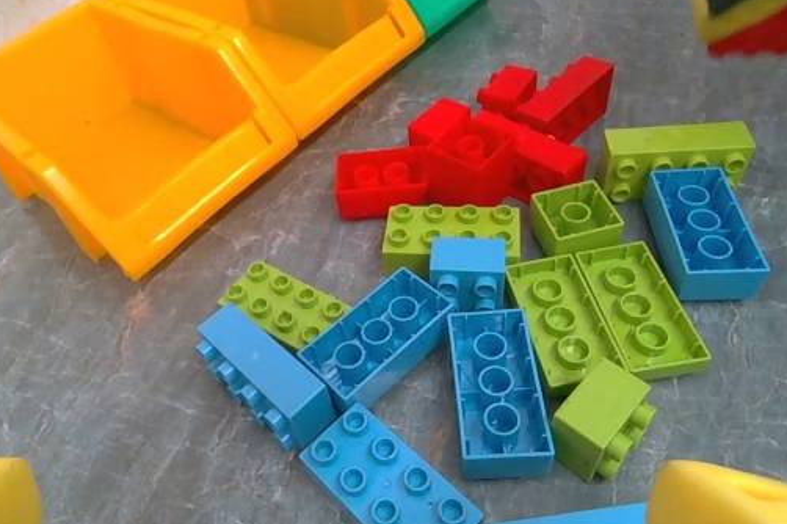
> To centre the lime green lego at pixel (x=635, y=152) in a zoomed-in view, which direction should the view window pan, right or left?
right
> Suppose the picture is mirrored top-to-bottom. Is the blue brick at pixel (x=392, y=493) then to the right or left of the lime green lego at pixel (x=635, y=152)?
left
